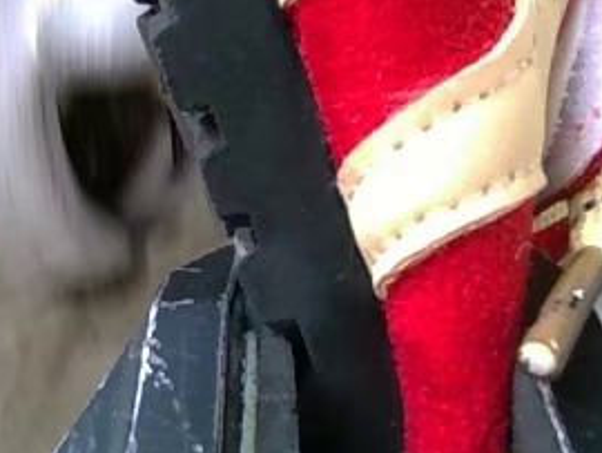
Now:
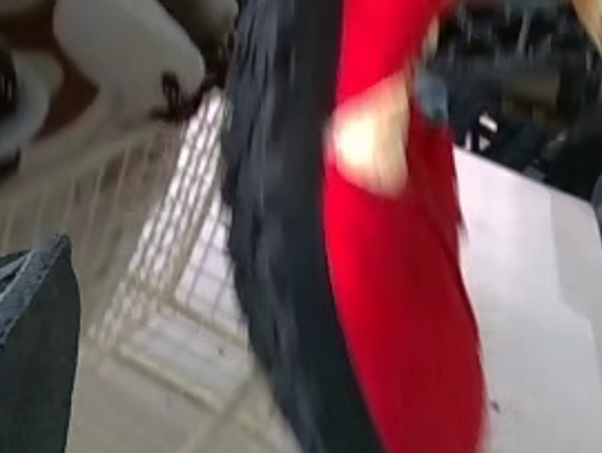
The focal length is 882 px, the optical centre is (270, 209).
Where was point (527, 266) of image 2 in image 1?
hidden
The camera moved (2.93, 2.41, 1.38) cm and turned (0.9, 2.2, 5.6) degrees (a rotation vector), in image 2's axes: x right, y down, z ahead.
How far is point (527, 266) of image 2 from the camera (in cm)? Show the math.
Same point in image 1: hidden, so can't triangulate
Estimated depth ~ 63.7 cm
